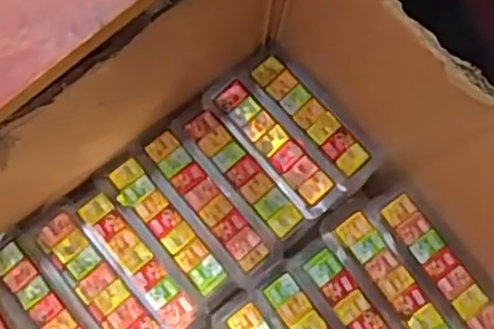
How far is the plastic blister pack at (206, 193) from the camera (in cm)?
53.4
